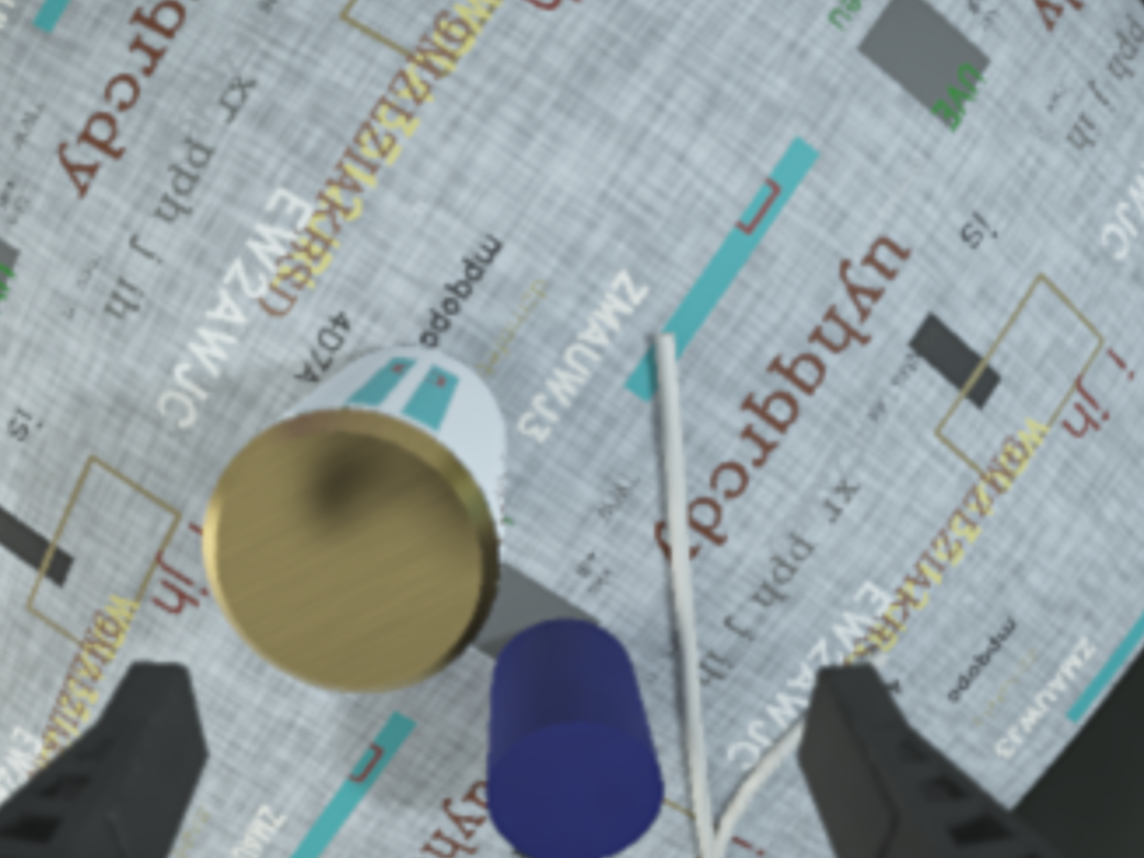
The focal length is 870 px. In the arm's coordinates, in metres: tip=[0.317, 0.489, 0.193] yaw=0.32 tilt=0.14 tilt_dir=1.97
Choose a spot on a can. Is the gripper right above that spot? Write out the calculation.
Can: pixel (365, 523)
Where the gripper would land: (509, 445)
Offset right in the image ≈ -0.029 m
Offset up in the image ≈ 0.012 m (as if seen from straight overhead; perspective puts the point's pixel below the landing spot)
Image right, in the arm's axes = (cos(yaw), sin(yaw)) = (cos(0.32), sin(0.32)) = (0.949, 0.315)
Image up, in the arm's axes = (-sin(yaw), cos(yaw)) = (-0.315, 0.949)
Move = offset right × image right + offset up × image up = -0.029 × (0.949, 0.315) + 0.012 × (-0.315, 0.949) = (-0.031, 0.002) m
Goal = tip + move = (0.317, 0.489) + (-0.031, 0.002) = (0.286, 0.491) m
Length of the move = √((-0.031)² + 0.002²) = 0.031 m
Lined up (within 0.02 m)? 0.031 ≥ 0.02, so no
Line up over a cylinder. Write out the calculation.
Cylinder: pixel (568, 747)
Where the gripper would land: (509, 445)
Offset right in the image ≈ 0.019 m
Offset up in the image ≈ -0.074 m
Image right, in the arm's axes = (cos(yaw), sin(yaw)) = (cos(0.32), sin(0.32)) = (0.949, 0.315)
Image up, in the arm's axes = (-sin(yaw), cos(yaw)) = (-0.315, 0.949)
Move = offset right × image right + offset up × image up = 0.019 × (0.949, 0.315) + (-0.074) × (-0.315, 0.949) = (0.041, -0.064) m
Goal = tip + move = (0.317, 0.489) + (0.041, -0.064) = (0.358, 0.425) m
Length of the move = √(0.041² + (-0.064)²) = 0.076 m
Lined up before the move (within 0.02 m)? 0.076 ≥ 0.02, so no
